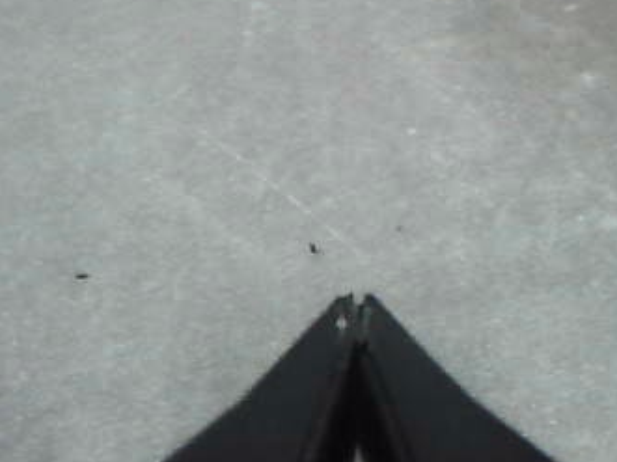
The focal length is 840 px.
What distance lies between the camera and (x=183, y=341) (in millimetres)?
255

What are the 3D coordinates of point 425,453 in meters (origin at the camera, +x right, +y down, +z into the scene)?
(0.012, 0.022, 0.086)

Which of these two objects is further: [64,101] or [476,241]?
[64,101]

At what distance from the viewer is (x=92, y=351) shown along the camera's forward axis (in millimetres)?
257

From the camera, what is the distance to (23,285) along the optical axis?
27.9 cm

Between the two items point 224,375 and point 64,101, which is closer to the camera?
point 224,375

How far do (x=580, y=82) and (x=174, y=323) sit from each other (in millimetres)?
181

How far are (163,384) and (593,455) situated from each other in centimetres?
11.6

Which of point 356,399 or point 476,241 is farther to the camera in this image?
point 476,241

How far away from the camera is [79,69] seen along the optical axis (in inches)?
14.33

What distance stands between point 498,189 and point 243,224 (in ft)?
0.287

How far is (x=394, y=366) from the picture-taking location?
0.106m

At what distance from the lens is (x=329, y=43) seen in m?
0.361

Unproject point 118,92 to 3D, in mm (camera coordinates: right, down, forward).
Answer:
(-78, -57, 350)

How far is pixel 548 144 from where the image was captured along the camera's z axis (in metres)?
0.299

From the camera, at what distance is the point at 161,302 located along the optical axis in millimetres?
267

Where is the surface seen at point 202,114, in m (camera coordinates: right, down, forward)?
(-0.042, -0.046, 0.333)

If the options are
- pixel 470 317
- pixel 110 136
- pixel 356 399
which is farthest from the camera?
pixel 110 136

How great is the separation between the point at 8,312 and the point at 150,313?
0.148 feet

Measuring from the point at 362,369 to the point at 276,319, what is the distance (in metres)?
0.148

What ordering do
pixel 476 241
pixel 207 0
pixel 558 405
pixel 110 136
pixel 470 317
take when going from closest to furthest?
pixel 558 405, pixel 470 317, pixel 476 241, pixel 110 136, pixel 207 0

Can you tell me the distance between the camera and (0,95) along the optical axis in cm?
35.6

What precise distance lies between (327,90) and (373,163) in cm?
4.9
